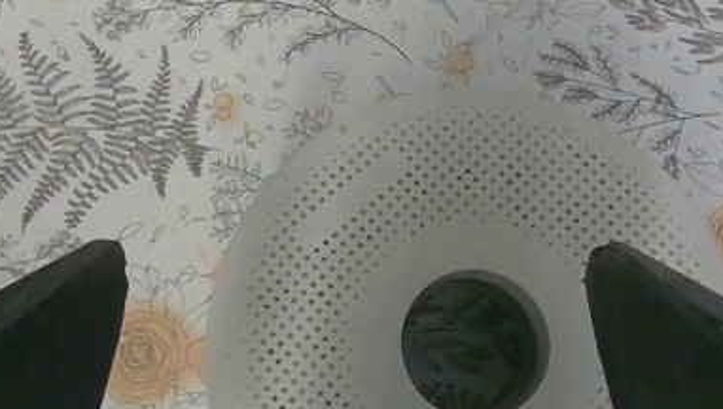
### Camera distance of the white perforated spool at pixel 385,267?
310 millimetres

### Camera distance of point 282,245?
314 millimetres

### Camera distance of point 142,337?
374 millimetres

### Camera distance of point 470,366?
368 millimetres

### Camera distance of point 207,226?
385 millimetres

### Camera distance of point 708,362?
100 millimetres

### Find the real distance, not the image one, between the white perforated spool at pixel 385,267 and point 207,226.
111 millimetres

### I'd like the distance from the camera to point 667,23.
404 millimetres

